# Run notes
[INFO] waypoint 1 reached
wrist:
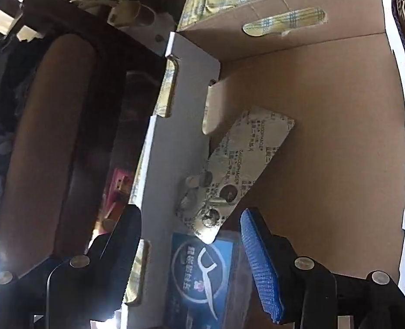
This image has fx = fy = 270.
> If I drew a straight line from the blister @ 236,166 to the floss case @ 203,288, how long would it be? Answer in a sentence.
In the real scene, the blister @ 236,166 and the floss case @ 203,288 are separated by 8.9 centimetres, point to point.
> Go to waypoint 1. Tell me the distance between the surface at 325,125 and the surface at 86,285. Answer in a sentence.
A straight line from the surface at 325,125 to the surface at 86,285 would be 17.2 centimetres long.
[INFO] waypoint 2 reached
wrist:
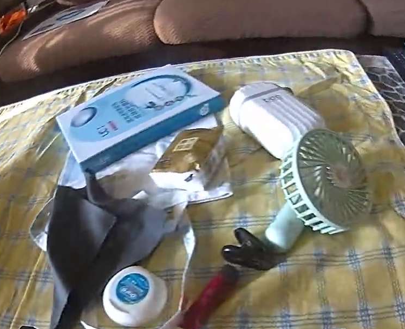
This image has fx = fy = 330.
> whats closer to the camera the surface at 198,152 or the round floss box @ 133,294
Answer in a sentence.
Between the surface at 198,152 and the round floss box @ 133,294, the lens is nearest to the round floss box @ 133,294.
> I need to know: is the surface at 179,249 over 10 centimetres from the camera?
Yep
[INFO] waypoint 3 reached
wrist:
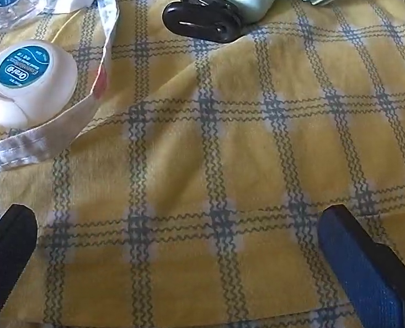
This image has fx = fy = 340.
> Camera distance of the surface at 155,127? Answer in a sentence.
In camera coordinates, the surface at 155,127 has a depth of 13.3 centimetres.
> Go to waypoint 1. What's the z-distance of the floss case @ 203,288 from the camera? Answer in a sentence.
Looking through the camera, the floss case @ 203,288 is about 16.9 centimetres away.
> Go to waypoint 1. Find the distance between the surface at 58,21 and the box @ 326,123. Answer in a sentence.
Between the surface at 58,21 and the box @ 326,123, the distance is 73.7 centimetres.
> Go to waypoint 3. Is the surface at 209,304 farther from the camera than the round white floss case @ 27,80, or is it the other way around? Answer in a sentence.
Comparing how far the surface at 209,304 and the round white floss case @ 27,80 are from the camera, the farther is the round white floss case @ 27,80.
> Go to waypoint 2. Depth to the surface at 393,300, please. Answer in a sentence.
Measured from the camera, the surface at 393,300 is 19.8 centimetres away.
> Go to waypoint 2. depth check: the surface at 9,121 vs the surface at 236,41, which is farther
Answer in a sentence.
Between the surface at 9,121 and the surface at 236,41, the greater distance from the camera belongs to the surface at 236,41.
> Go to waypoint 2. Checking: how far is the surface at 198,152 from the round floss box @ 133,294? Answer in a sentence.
The segment joining the surface at 198,152 and the round floss box @ 133,294 has a length of 13.8 centimetres.
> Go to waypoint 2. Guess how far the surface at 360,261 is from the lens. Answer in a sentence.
The picture puts the surface at 360,261 at a depth of 22.7 centimetres.
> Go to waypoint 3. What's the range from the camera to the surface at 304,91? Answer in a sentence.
The z-distance from the camera to the surface at 304,91 is 14.7 centimetres.
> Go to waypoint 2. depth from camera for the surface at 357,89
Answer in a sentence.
The distance from the camera to the surface at 357,89 is 40.3 centimetres.
